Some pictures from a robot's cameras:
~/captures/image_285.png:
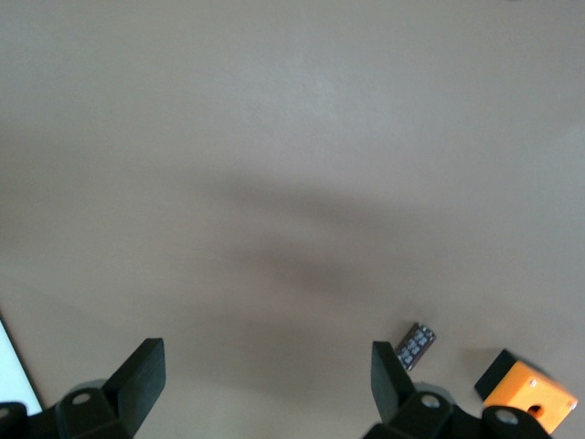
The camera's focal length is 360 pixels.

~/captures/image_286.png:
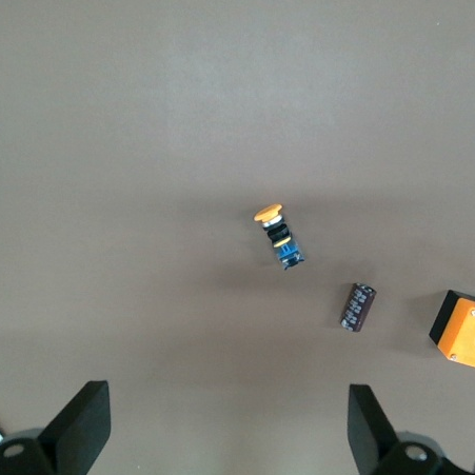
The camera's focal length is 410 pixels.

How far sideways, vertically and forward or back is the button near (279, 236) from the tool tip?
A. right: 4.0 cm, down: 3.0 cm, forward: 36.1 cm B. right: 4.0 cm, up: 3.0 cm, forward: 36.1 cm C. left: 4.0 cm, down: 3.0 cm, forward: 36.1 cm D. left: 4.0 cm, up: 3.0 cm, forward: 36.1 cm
B.
